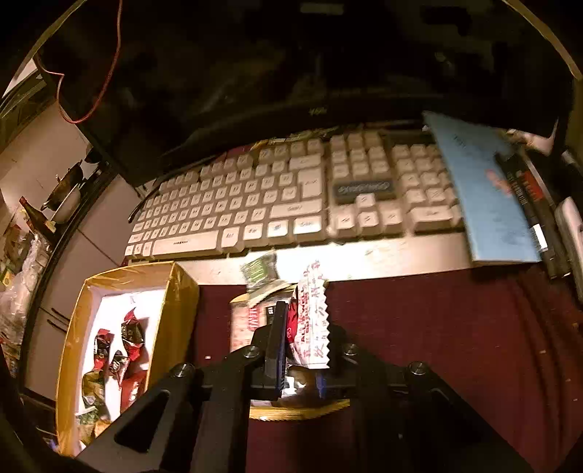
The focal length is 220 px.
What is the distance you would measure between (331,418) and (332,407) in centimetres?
1.0

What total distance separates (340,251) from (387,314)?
0.211 feet

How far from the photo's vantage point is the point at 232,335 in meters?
0.149

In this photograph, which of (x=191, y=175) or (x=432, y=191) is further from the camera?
(x=191, y=175)

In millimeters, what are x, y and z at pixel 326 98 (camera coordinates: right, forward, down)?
(33, 202, -161)

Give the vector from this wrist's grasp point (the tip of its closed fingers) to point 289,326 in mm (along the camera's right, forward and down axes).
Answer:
(-4, -29, 0)

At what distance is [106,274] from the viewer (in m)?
0.213

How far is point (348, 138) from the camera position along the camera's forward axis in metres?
0.218

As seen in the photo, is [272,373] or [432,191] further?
[432,191]

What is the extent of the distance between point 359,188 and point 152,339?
0.810 feet

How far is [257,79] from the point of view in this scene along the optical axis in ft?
0.606

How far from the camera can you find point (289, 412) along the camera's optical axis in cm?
11.2

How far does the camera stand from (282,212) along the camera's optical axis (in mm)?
198

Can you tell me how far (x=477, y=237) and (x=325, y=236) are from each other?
121 millimetres

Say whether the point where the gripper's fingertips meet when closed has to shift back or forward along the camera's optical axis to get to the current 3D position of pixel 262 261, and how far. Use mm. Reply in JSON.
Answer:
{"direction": "forward", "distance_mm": 53}

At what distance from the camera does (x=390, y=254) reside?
0.553ft

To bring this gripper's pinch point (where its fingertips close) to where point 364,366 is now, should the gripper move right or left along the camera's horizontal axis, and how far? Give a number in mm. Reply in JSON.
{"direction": "right", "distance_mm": 23}

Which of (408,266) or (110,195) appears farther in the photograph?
(110,195)

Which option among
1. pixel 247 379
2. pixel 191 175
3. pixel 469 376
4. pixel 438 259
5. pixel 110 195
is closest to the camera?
pixel 247 379

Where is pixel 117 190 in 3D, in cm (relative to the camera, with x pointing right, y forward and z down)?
(-88.0, 82.4, -28.4)

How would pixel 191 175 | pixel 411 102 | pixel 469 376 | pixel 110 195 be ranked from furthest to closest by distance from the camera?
pixel 110 195 > pixel 191 175 > pixel 411 102 > pixel 469 376

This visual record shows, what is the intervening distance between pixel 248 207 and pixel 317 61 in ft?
0.546

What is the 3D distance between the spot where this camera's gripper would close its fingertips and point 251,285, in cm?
5.1

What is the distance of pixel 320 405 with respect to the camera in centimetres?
11.1

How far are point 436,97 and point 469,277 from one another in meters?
0.192

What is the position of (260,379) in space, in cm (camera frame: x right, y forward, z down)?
(-1.3, 6.9, 4.6)

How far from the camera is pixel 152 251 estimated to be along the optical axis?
9.31 inches
